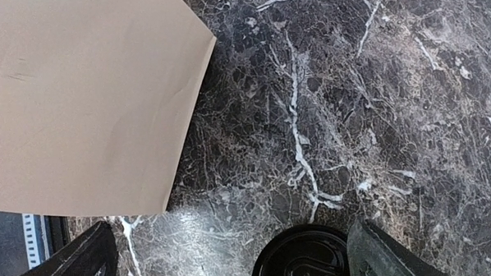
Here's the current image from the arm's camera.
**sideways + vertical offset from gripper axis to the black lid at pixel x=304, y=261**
5.8 cm right, 11.8 cm down

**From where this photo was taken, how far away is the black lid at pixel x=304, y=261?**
Approx. 19.8 cm

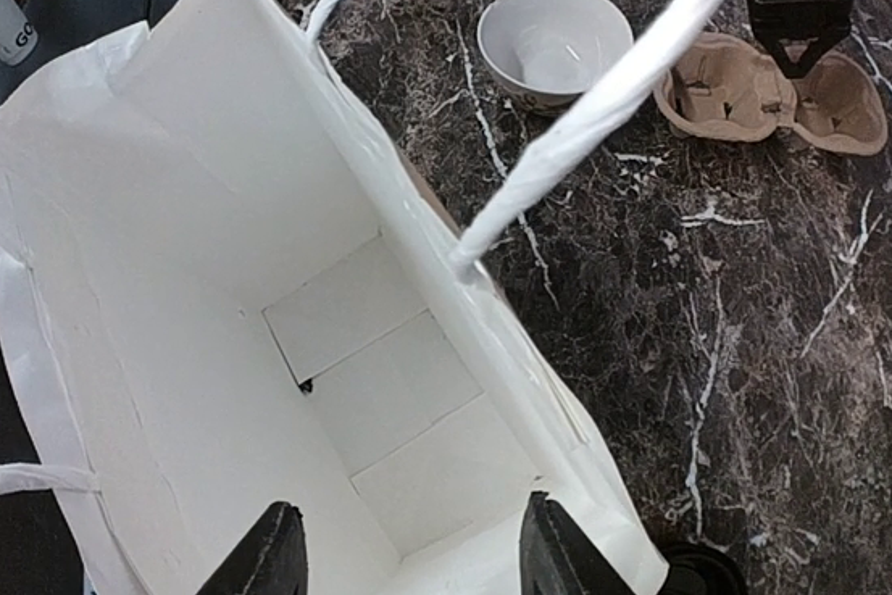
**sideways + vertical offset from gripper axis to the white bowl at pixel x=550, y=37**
11.0 cm right, 6.1 cm up

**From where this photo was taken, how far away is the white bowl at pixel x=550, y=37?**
Approx. 41.9 cm

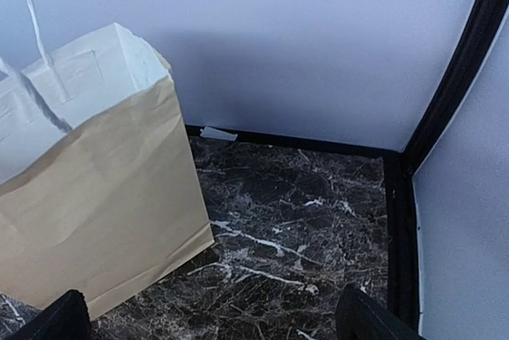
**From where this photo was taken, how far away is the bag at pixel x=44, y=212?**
Approx. 19.0 cm

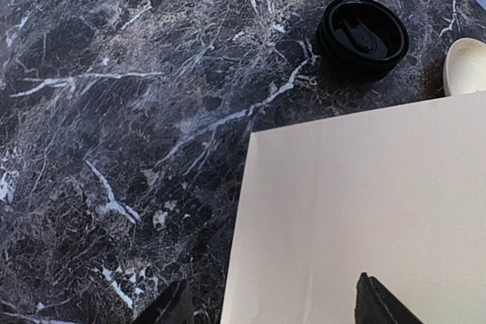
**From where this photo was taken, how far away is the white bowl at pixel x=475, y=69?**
Approx. 34.6 cm

